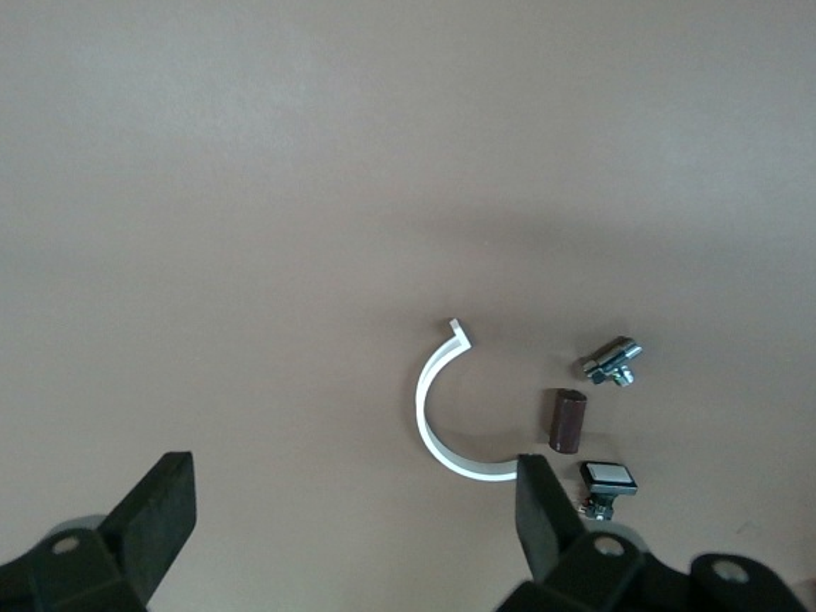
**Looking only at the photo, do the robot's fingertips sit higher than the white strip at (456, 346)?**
No.

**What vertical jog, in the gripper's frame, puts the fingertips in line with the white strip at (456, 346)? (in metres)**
It's 0.039 metres down in the gripper's frame.

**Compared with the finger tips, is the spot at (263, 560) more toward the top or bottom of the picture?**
The spot at (263, 560) is nearer the bottom of the picture than the finger tips.

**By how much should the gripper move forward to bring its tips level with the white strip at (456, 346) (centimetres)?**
That'd be 38.1 centimetres.

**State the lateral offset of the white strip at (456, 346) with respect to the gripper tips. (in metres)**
From here, 0.076 metres right.

